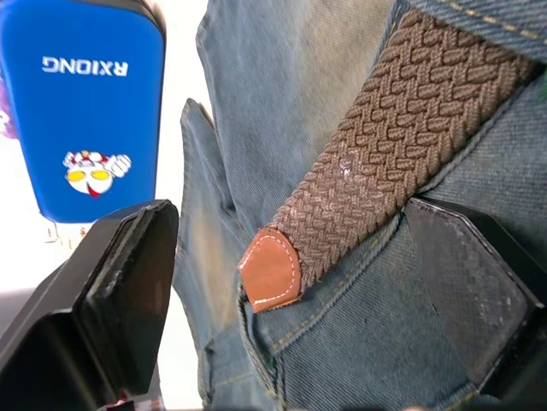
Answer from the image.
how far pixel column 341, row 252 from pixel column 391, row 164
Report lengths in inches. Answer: Close to 1.3 inches.
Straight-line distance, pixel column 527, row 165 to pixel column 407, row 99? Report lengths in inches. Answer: The distance is about 1.3 inches.
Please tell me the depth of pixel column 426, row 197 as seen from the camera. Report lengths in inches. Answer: About 3.6 inches from the camera.
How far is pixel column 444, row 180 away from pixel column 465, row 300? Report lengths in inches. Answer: It comes to 1.3 inches.
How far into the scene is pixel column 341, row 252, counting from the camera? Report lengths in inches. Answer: Somewhere near 4.4 inches.
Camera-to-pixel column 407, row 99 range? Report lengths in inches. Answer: Roughly 3.6 inches.
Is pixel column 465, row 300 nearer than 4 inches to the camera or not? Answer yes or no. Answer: yes
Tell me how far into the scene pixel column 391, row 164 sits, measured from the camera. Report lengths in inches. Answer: That's 3.8 inches.
